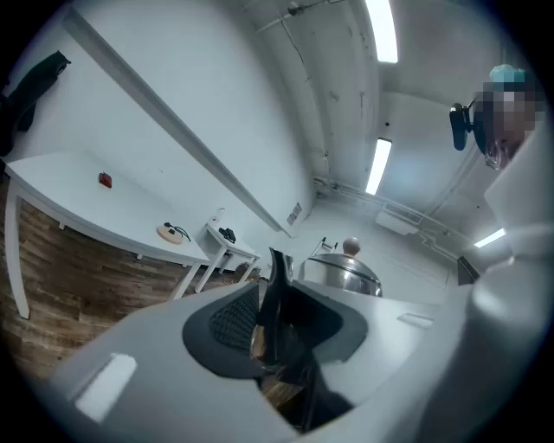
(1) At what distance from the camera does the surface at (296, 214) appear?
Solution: ~11.0 feet
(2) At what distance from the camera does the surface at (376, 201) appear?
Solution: ~8.9 feet
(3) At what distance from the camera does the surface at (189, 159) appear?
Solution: ~4.0 feet
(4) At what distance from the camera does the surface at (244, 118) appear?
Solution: ~4.3 feet
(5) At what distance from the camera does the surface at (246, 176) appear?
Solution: ~5.7 feet
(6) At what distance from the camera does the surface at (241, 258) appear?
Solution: ~8.6 feet
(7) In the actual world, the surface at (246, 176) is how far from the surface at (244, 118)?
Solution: ~2.5 feet
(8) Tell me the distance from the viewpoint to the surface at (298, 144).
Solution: ~7.5 feet
